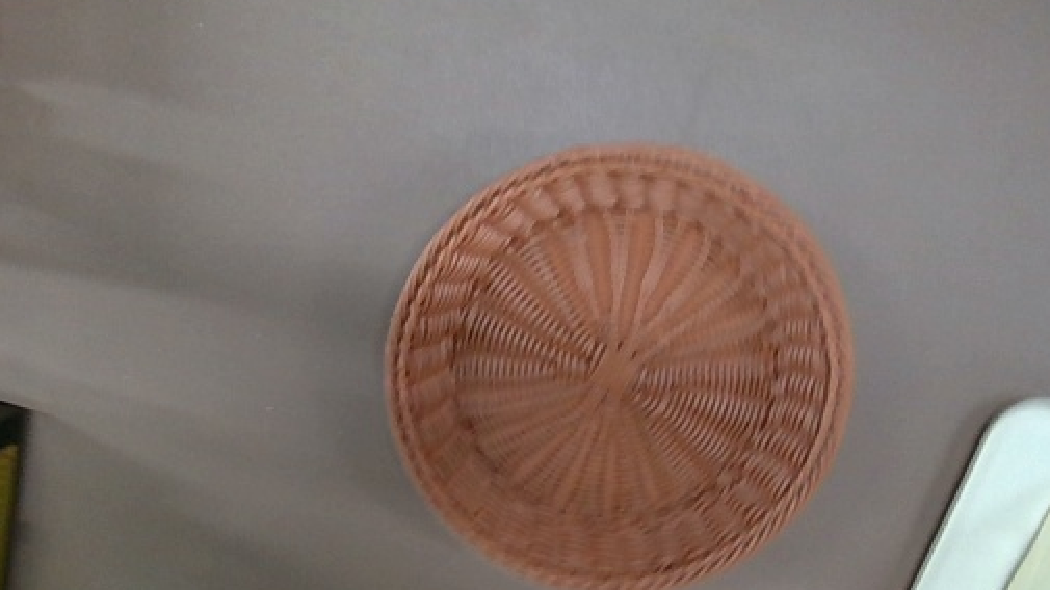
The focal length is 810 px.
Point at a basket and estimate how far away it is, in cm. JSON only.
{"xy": [618, 354], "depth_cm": 54.5}
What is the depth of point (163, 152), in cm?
53.4
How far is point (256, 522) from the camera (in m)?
0.604
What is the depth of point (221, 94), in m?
0.524
